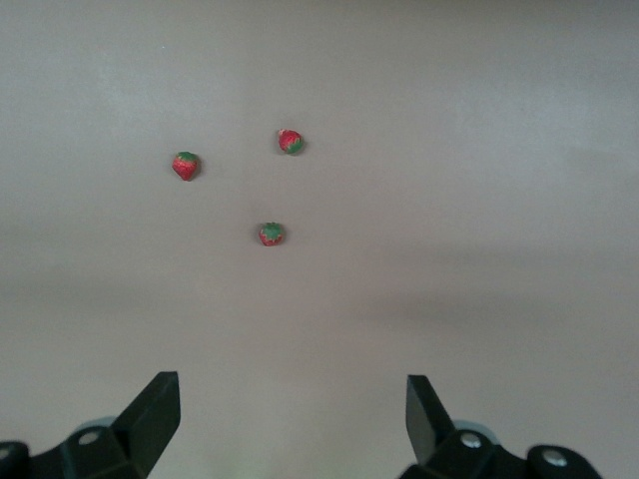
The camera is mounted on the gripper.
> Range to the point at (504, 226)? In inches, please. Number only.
22.8
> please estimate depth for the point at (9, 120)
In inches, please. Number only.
20.5
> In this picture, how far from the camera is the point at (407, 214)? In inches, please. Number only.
22.4
